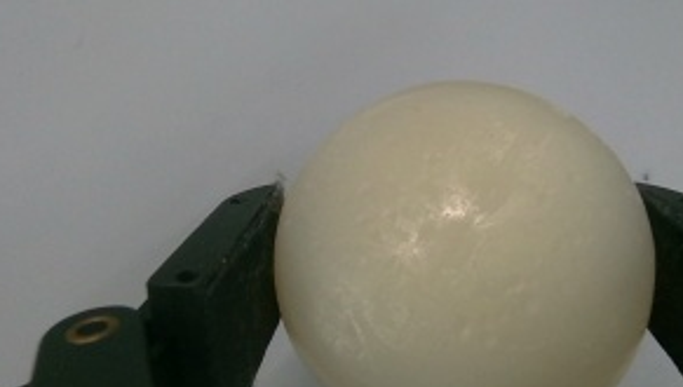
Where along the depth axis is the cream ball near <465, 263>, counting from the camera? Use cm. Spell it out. Seven centimetres
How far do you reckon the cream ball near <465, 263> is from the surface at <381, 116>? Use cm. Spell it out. Three centimetres
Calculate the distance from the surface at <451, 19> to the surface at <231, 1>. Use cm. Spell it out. Nine centimetres
